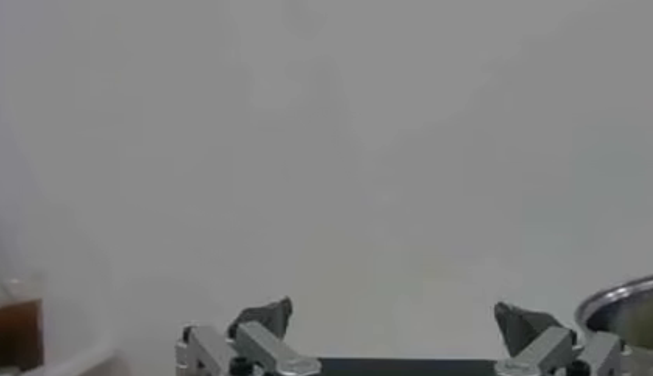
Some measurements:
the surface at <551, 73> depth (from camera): 67.5 cm
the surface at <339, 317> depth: 73.1 cm
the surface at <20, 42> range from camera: 79.9 cm
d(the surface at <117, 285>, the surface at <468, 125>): 56.3 cm
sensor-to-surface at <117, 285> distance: 78.7 cm
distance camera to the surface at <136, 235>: 78.0 cm
